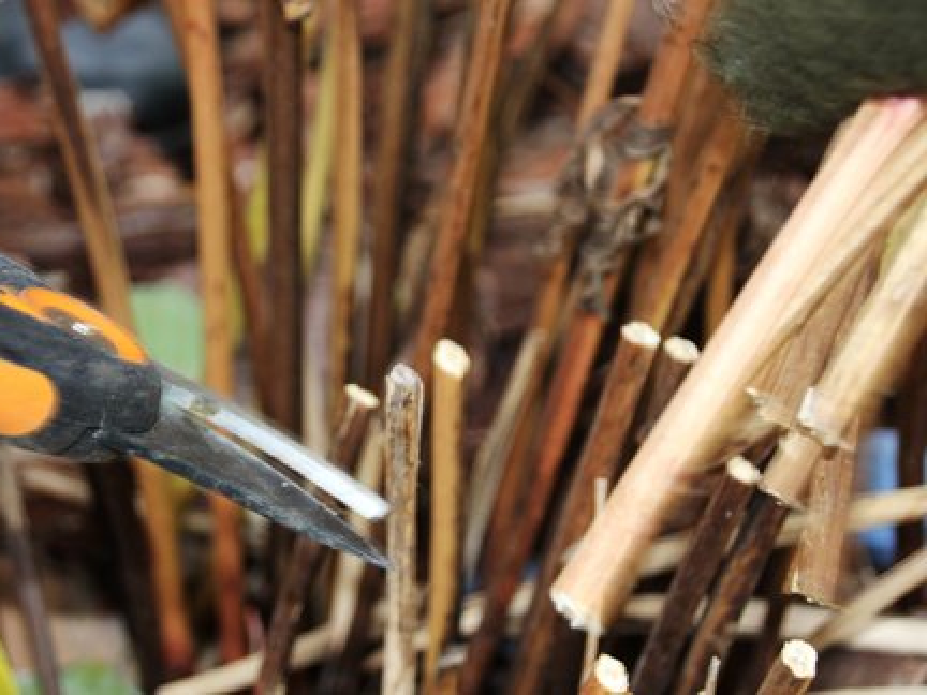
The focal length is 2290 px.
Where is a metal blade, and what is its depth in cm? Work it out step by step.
Position in the image: (243, 479)
Edge pixels: (123, 436), (385, 558)
Size in pixels = sqrt((385 - 123)^2 + (558 - 436)^2) = 289 px
Actual size ≈ 6.0 cm
Distance from the camera = focal length * actual size / size in pixels = 2290 * 6.0 / 289 = 47.5 cm
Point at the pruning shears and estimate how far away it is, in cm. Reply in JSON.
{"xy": [46, 370], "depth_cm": 45.0}
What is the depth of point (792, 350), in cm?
46.9
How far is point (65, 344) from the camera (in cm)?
45.2
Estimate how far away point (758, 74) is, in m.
0.446
